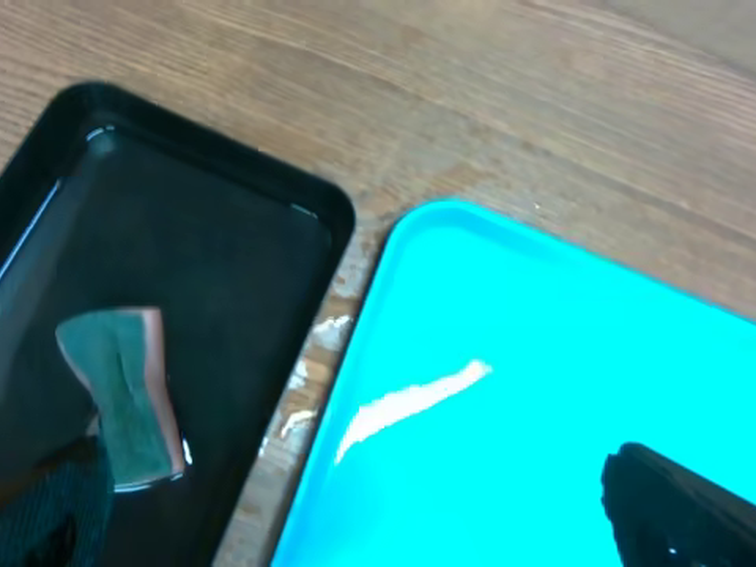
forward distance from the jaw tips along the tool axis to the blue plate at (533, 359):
22 centimetres
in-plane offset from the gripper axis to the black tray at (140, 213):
14 centimetres to the left, 3 centimetres down
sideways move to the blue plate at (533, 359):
12 centimetres to the right
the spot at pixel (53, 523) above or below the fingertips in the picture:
below
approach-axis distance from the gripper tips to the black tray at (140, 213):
23 centimetres
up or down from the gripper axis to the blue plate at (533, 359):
down
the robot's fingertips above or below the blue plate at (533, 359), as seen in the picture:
below
